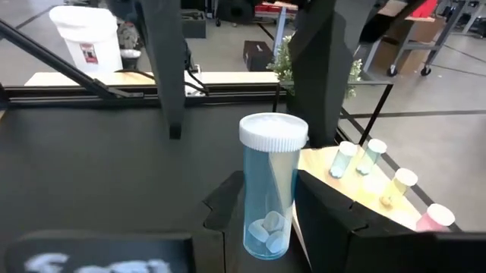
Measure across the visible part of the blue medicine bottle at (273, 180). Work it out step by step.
Real span ~ 6.4 cm
Edge pixels: (273, 112), (273, 258)
Apparent span = 258 - 112 = 146 px
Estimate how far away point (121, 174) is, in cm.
42.0
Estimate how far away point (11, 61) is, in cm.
227.1
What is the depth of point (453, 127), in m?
2.292
